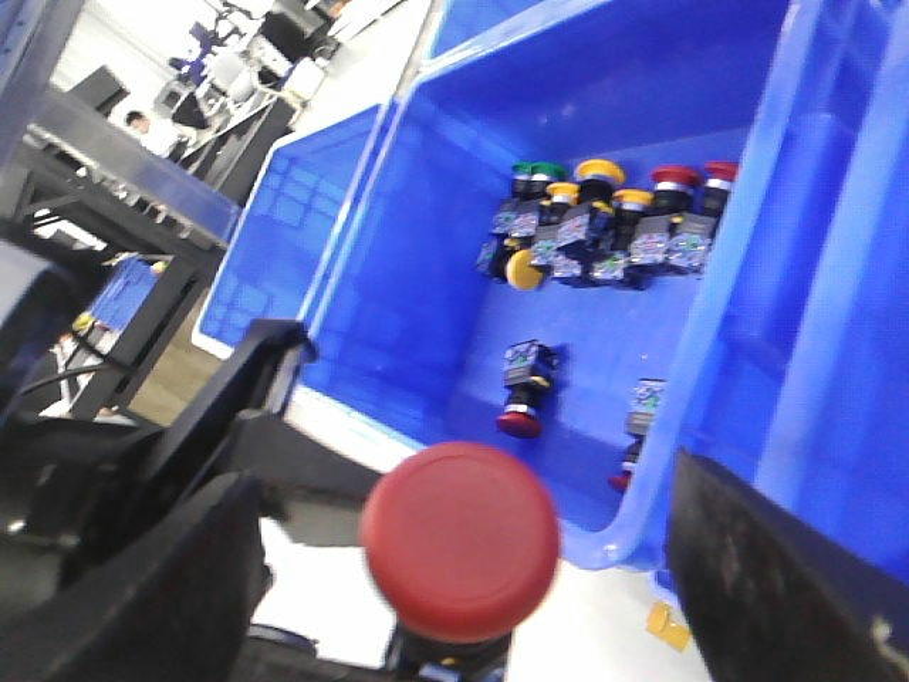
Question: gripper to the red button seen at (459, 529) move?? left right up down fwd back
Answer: 0.001 metres left / 0.012 metres down / 0.013 metres forward

